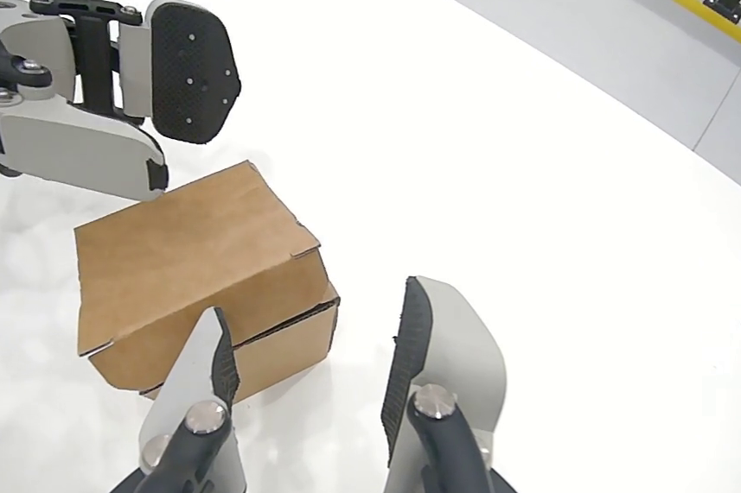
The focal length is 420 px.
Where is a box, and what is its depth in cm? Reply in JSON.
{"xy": [221, 243], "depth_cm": 15.5}
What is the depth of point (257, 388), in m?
0.22
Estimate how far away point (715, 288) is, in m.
0.26
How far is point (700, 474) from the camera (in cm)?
22.4
